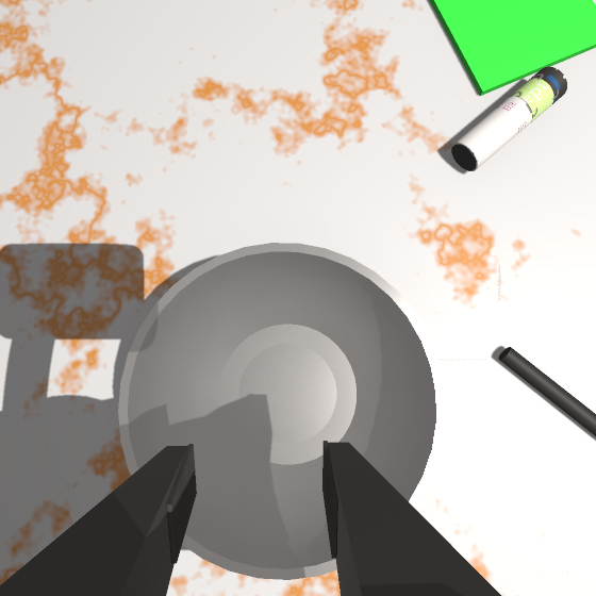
If you stretched a string from the battery at (x=509, y=118) straight to point (x=549, y=257), how long would it be, in cm?
5.8 centimeters
How far is the tile at (x=515, y=35) from where the picture was taken, in cm?
18.6 centimeters
Give me the range from the camera to point (x=66, y=497). (in cm)
17.1 centimeters
need distance point (x=410, y=249) to the bowl at (x=279, y=392)
(in cm)
8.0 centimeters
Is the battery at (x=509, y=118) at less than 8 centimeters from the camera? Reply YES or NO.
NO
From where this photo was taken, how far away is the bowl at (x=279, y=392), in cm?
16.9 centimeters
